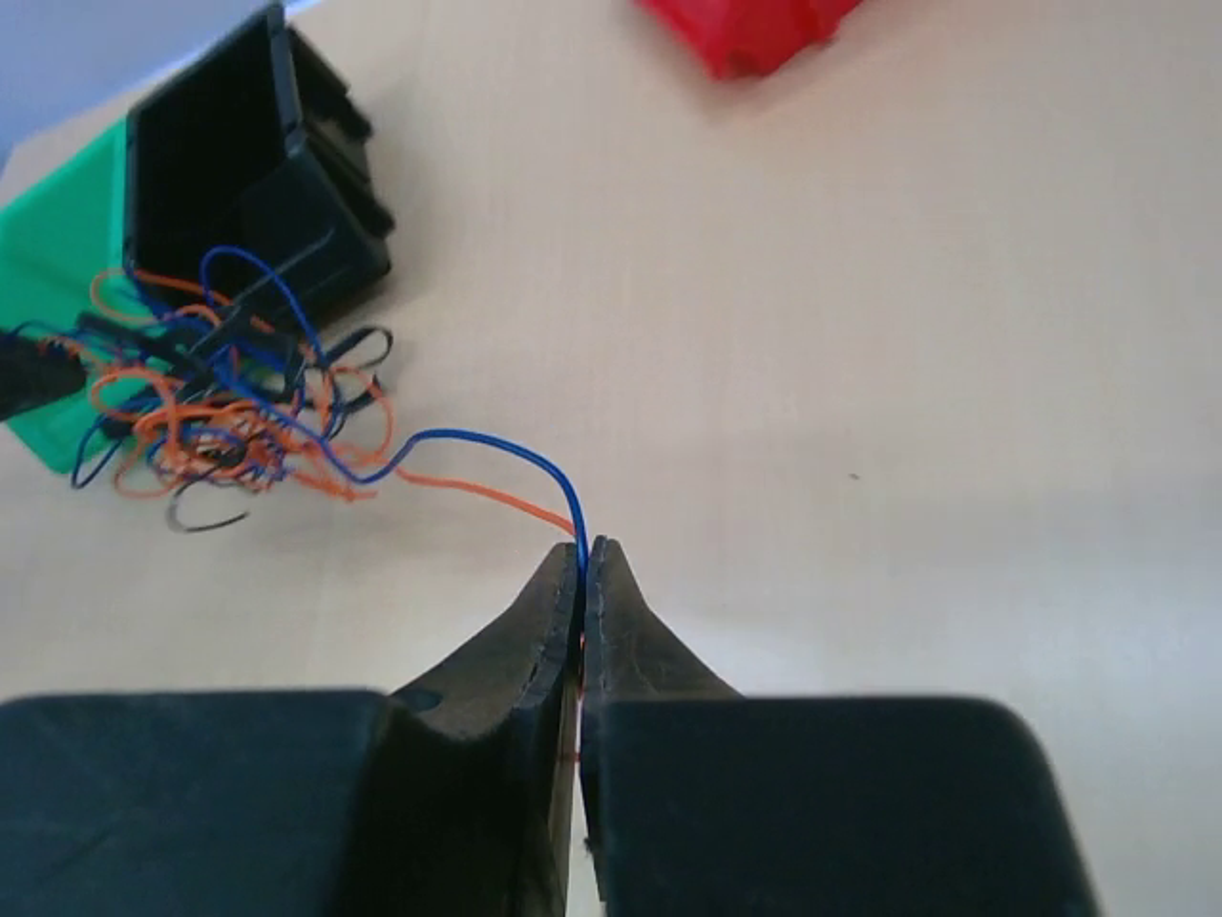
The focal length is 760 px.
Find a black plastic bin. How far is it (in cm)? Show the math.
Position in the image: (249, 144)
Endpoints: (154, 271), (360, 113)
Apparent span = √((360 − 154)² + (271 − 113)²) = 260 px
Physical span ≈ 15.3 cm
Depth = focal length × physical span / apparent span = 760 × 15.3 / 260 = 44.7 cm
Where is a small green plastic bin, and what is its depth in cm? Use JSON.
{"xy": [62, 230], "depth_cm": 48.8}
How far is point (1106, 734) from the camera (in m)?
0.215
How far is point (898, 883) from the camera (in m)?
0.029
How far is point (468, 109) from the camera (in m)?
0.444
